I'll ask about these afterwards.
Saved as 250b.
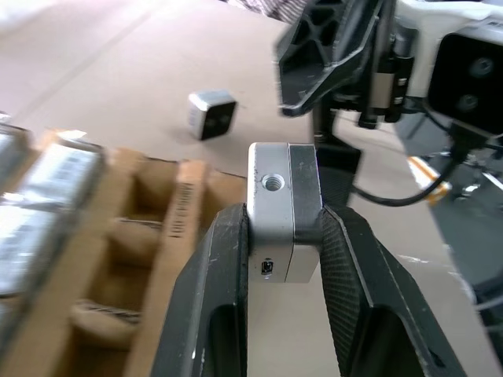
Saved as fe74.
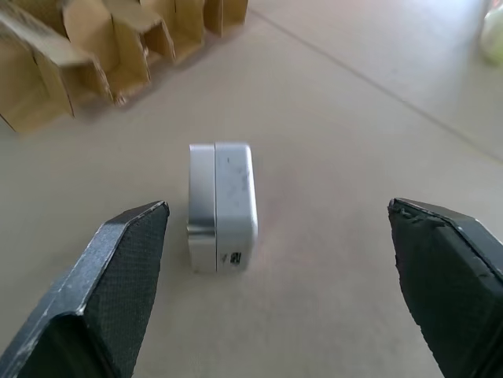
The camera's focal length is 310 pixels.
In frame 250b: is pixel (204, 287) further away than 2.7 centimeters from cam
yes
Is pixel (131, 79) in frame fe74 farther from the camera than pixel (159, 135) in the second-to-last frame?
no
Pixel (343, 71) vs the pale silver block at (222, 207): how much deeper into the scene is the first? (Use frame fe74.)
11.0 centimeters
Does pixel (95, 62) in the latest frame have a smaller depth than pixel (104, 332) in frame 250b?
no
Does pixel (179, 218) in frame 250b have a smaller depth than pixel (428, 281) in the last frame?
no
